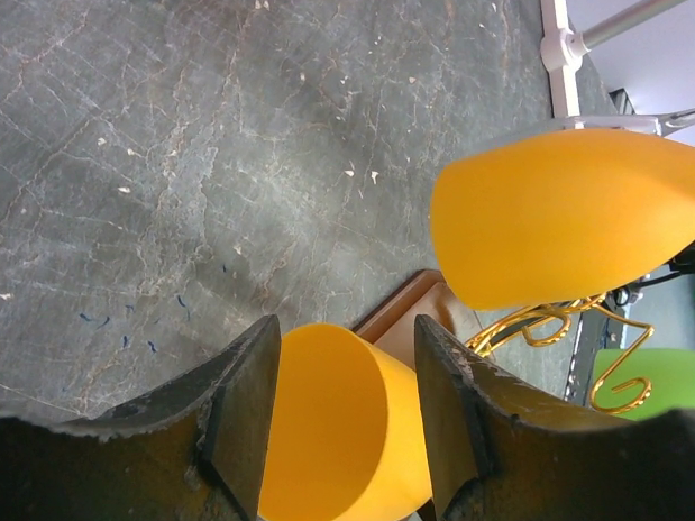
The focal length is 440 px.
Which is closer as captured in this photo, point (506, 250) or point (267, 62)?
point (506, 250)

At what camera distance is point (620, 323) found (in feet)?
2.011

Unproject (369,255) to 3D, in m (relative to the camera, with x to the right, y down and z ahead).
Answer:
(0.017, -0.004, 0.333)

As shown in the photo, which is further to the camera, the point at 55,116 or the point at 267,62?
the point at 267,62

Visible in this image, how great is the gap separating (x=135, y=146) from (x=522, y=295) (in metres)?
0.213

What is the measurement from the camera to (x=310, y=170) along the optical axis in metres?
0.307

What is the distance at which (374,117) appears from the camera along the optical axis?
0.355 m

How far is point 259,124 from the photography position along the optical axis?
28.6cm

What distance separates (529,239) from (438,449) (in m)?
0.116

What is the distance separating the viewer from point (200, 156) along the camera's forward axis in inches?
10.14

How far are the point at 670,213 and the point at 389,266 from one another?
0.657 ft

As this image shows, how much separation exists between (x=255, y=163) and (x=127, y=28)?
0.099 meters

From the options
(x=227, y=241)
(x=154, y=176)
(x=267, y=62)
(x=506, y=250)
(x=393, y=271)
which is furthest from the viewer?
(x=393, y=271)

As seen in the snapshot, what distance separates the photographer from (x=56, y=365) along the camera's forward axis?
0.201 metres

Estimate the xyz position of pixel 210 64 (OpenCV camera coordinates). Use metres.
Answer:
(-0.084, -0.120, 0.269)

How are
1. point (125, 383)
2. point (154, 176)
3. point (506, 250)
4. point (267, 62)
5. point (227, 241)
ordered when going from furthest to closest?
point (267, 62)
point (227, 241)
point (154, 176)
point (125, 383)
point (506, 250)

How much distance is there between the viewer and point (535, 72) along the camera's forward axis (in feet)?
1.805

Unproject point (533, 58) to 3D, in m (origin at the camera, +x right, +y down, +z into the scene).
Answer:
(0.238, -0.258, 0.554)

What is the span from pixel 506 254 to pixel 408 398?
7.7 cm

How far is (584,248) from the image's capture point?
18.1cm

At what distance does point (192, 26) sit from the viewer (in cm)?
26.4

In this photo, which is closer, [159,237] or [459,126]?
[159,237]

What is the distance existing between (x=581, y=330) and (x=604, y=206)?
42.4 centimetres
